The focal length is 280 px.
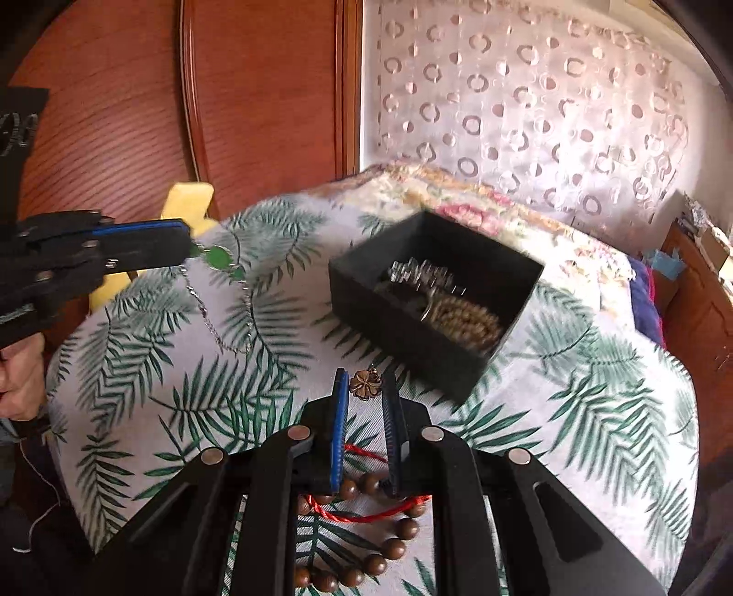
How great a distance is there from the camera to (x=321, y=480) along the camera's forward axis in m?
0.07

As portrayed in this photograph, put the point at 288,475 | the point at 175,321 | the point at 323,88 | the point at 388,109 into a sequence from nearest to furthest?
the point at 288,475 → the point at 175,321 → the point at 323,88 → the point at 388,109

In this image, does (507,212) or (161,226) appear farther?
(507,212)

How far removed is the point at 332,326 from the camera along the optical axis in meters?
0.23

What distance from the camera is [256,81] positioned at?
676 millimetres

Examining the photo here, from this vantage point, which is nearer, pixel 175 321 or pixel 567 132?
pixel 175 321

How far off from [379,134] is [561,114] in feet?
4.65

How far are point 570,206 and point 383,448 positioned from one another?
2082mm

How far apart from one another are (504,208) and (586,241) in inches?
16.53

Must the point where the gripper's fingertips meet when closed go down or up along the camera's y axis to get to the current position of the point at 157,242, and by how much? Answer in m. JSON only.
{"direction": "up", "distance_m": 0.066}

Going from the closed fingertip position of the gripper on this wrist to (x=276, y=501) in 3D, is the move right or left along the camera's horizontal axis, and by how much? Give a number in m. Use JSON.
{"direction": "left", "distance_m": 0.022}

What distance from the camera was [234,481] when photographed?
6.3 cm

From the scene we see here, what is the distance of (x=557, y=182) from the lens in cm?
143.8

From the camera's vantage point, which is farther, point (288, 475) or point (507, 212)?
point (507, 212)

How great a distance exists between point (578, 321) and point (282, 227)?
0.37 metres

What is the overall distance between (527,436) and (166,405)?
0.27 meters

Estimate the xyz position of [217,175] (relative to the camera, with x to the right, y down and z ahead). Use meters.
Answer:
(-0.487, -0.440, 0.763)

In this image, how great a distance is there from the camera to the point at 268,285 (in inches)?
10.60

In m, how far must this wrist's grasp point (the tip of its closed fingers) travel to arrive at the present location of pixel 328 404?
0.04

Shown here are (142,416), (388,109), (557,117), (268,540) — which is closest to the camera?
(268,540)

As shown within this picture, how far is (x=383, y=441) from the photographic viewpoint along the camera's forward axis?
164 millimetres

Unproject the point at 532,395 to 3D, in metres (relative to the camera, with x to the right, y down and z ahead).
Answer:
(0.127, 0.065, 0.180)

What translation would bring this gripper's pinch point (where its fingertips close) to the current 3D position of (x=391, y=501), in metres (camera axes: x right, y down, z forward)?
(0.013, 0.071, 0.002)

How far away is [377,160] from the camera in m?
2.13

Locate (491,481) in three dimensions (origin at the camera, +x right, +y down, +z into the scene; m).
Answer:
(0.036, 0.049, 0.063)

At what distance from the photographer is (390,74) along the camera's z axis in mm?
1568

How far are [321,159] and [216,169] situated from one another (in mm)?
541
